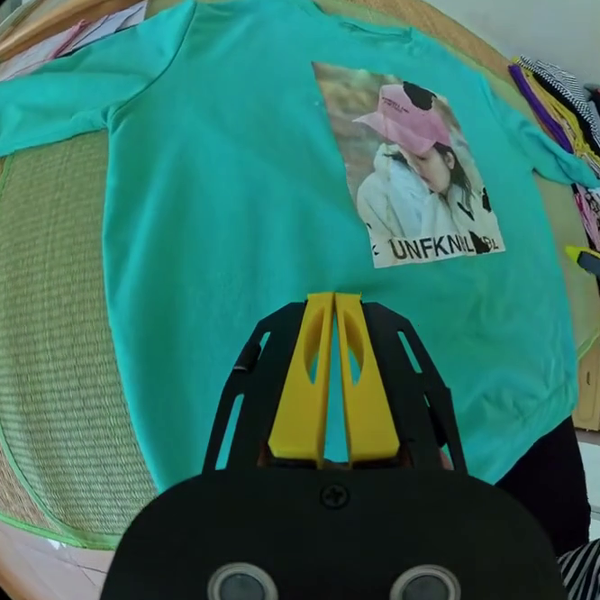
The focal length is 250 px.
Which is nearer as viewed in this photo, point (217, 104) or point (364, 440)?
point (364, 440)

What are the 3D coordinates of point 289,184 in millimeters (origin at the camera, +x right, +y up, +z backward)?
(-13, 122, -254)

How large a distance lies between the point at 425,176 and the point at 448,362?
26.4cm

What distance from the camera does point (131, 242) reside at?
0.207 meters

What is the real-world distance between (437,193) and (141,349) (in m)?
0.403

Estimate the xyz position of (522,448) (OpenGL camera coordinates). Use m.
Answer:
(0.389, -0.269, -0.290)

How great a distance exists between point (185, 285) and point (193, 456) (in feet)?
0.503

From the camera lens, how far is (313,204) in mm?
258

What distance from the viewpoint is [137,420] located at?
18.5 cm

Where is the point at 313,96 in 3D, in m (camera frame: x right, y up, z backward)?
(0.009, 0.277, -0.283)

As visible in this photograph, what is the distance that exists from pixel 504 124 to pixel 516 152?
0.306 ft

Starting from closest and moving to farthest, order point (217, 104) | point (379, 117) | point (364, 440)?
point (364, 440), point (217, 104), point (379, 117)

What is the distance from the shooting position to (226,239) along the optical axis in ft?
0.759

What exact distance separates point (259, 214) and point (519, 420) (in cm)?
50.6

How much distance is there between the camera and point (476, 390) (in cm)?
28.4

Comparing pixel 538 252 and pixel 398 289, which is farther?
pixel 538 252

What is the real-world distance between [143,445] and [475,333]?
41.3 centimetres

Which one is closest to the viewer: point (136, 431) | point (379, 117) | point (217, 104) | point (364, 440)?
point (364, 440)

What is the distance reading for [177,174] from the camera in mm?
224

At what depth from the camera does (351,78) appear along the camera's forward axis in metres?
0.305

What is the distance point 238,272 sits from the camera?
0.756 feet

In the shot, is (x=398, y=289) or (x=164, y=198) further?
(x=398, y=289)

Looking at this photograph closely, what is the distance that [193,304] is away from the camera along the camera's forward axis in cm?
21.6
